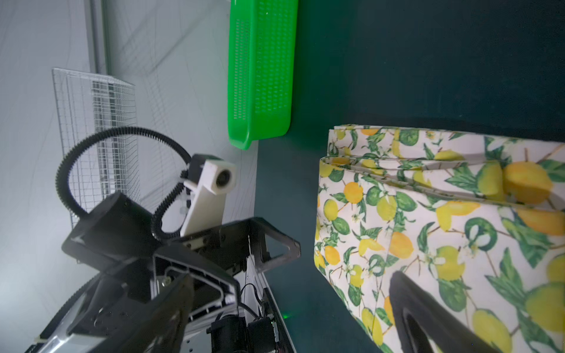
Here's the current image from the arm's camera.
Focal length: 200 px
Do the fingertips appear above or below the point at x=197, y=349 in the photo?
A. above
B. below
A.
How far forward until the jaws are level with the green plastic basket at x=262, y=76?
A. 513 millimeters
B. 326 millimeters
B.
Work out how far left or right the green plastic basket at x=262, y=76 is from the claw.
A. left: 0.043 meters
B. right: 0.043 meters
A.
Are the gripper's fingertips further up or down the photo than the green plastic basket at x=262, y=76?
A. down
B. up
A.
